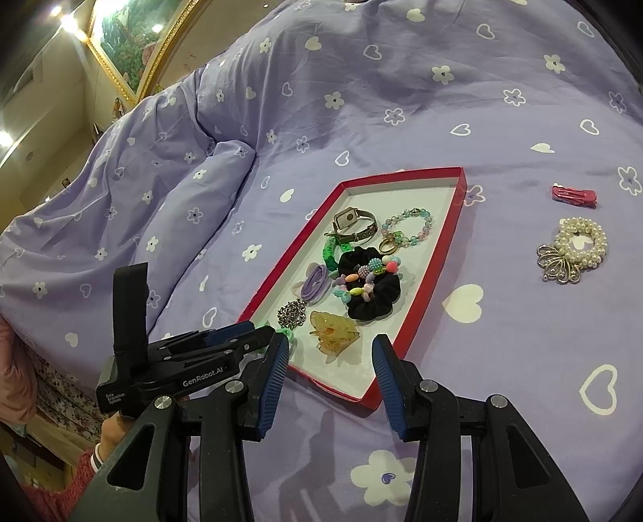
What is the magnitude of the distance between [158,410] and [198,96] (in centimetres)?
96.9

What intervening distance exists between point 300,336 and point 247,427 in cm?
20.0

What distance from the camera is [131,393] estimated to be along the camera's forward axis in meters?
0.116

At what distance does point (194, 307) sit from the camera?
1.436 feet

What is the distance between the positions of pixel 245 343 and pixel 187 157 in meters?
0.848

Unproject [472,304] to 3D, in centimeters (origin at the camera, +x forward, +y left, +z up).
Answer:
(17.6, -11.8, -2.4)

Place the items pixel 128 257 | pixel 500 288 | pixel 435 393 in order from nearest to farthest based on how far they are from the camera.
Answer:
pixel 435 393, pixel 500 288, pixel 128 257

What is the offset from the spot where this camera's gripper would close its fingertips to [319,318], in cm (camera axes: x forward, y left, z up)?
(8.3, 0.7, 0.0)

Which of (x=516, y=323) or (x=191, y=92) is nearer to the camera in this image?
(x=516, y=323)

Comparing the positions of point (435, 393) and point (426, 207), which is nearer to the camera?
point (435, 393)

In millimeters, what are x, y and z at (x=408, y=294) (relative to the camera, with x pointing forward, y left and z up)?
(221, -76, -17)

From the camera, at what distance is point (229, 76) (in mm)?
502

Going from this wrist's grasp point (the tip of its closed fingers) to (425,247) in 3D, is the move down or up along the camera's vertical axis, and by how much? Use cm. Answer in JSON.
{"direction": "up", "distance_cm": 6.6}

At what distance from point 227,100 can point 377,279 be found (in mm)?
719

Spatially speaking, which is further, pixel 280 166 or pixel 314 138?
pixel 280 166

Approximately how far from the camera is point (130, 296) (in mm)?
131

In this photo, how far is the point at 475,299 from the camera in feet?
0.580

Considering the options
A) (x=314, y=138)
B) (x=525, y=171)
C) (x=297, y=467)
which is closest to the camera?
(x=297, y=467)

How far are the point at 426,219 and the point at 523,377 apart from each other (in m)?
0.204

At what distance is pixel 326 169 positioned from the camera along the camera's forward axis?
47.7cm

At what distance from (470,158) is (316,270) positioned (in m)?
0.268

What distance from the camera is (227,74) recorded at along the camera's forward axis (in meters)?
0.502

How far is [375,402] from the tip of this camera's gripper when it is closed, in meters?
0.073

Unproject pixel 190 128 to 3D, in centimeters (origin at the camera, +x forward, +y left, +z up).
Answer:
(68.9, 50.1, 54.2)

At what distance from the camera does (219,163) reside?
2.074 ft

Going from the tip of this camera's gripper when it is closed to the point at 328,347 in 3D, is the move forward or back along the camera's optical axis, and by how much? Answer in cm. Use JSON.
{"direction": "forward", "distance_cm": 8.7}

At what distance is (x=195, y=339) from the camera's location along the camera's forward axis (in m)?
0.229
